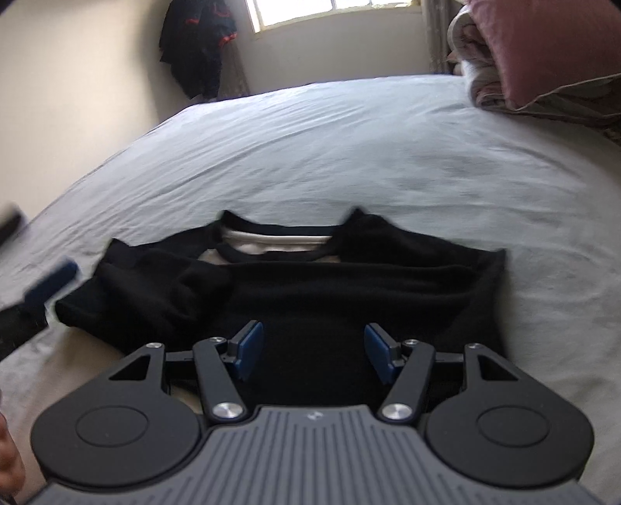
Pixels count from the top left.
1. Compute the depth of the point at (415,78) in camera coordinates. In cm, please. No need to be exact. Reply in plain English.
Approximately 91 cm.
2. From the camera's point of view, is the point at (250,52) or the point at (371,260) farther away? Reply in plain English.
The point at (250,52), I'd say.
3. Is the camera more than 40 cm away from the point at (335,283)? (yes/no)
No.
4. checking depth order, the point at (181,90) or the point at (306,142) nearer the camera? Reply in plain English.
Should be the point at (306,142).
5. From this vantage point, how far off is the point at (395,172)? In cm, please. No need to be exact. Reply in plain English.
Roughly 33 cm.
